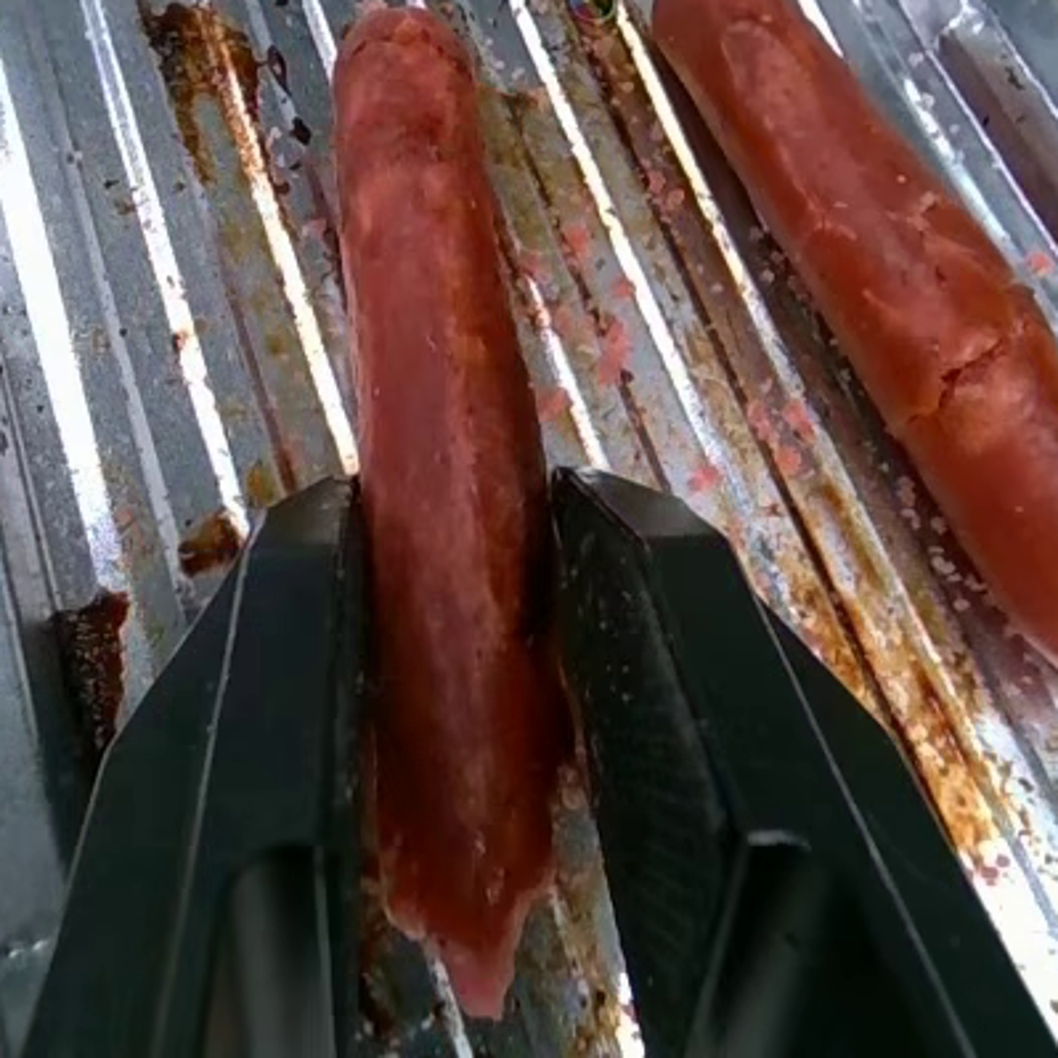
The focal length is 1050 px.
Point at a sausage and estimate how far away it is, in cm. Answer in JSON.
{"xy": [950, 348], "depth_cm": 11.4}
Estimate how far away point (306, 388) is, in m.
0.116
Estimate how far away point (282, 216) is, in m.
0.124
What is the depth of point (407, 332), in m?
0.098
